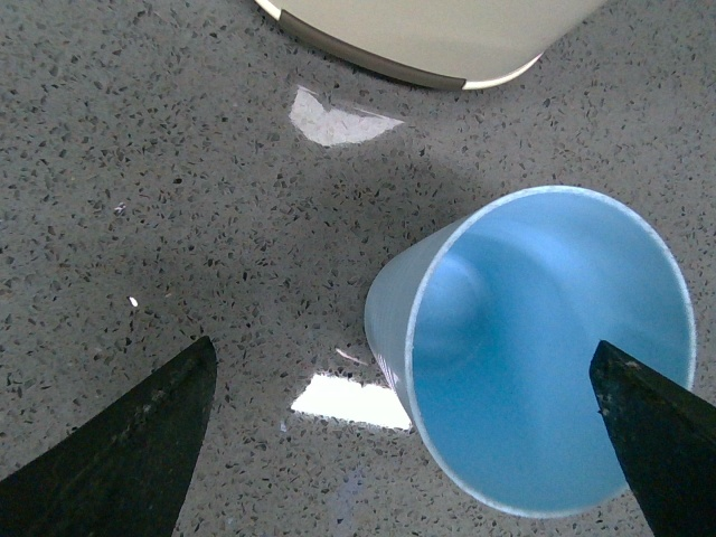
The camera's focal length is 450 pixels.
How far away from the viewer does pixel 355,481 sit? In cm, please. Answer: around 17.6 cm
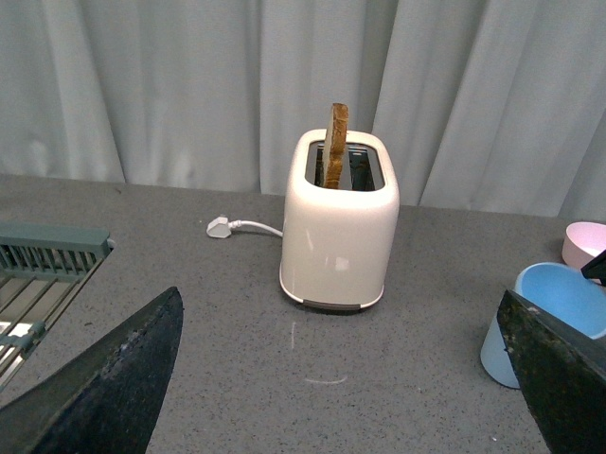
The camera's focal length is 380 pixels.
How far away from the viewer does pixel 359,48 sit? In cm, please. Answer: around 58.4 cm
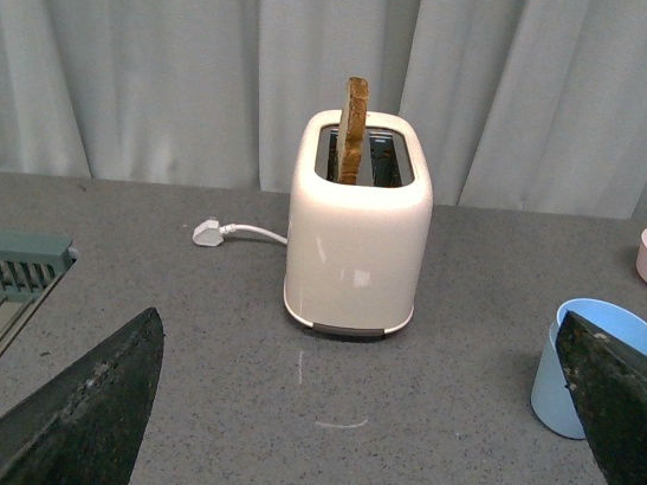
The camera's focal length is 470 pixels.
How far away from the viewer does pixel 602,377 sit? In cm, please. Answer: around 8.6 cm
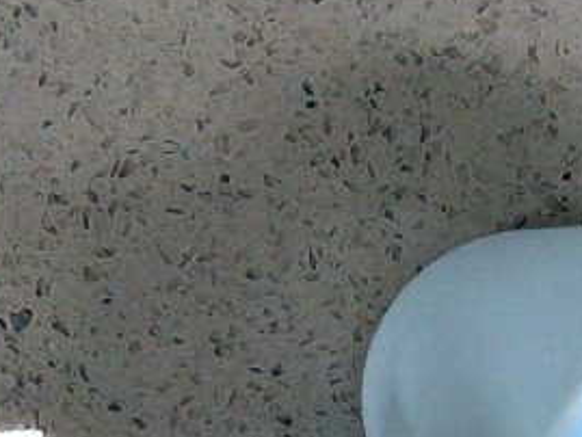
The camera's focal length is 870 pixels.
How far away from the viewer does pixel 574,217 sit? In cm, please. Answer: around 16.3 cm
